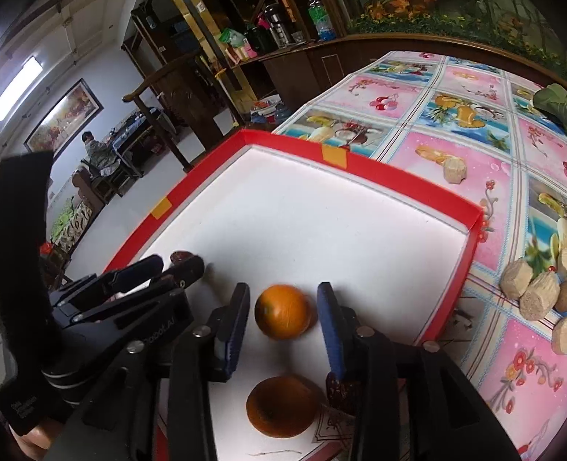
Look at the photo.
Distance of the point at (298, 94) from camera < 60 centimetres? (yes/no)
No
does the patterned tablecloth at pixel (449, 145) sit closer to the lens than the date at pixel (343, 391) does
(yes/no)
No
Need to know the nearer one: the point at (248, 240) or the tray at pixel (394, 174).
Closer: the tray at pixel (394, 174)
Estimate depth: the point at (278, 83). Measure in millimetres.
1395 millimetres, roughly.
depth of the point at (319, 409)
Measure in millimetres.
I'd say 87 millimetres.
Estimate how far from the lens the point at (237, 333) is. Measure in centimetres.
Roughly 8.0 centimetres.
